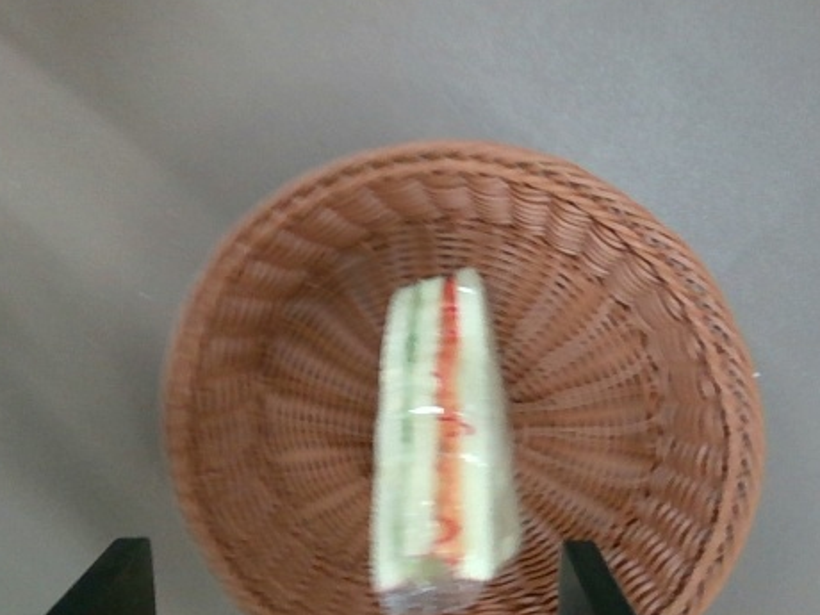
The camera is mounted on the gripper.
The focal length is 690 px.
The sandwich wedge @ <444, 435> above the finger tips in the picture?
Yes.
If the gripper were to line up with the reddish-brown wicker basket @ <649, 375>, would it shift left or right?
Right, that's it.
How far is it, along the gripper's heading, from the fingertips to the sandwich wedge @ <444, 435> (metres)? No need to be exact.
The sandwich wedge @ <444, 435> is 0.12m ahead.
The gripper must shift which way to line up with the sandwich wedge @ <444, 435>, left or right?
Right, I think.
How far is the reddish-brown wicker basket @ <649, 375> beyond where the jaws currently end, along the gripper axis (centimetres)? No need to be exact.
About 19cm, forward only.
